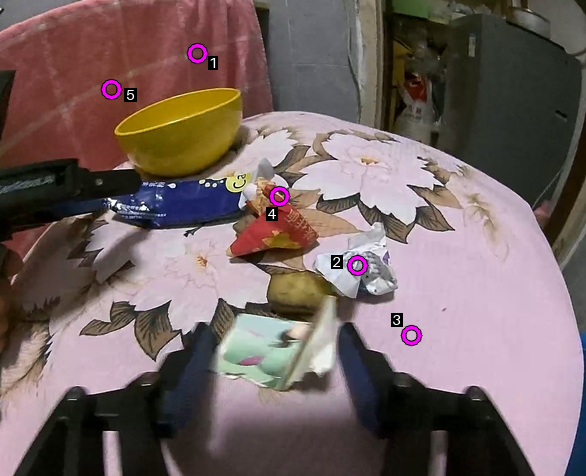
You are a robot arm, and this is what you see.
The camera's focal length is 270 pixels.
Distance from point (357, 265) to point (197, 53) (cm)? 40
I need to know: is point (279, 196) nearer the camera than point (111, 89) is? Yes
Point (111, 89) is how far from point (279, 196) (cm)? 27
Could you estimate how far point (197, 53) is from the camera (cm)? 32
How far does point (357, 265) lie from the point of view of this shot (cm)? 11
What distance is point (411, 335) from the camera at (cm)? 11
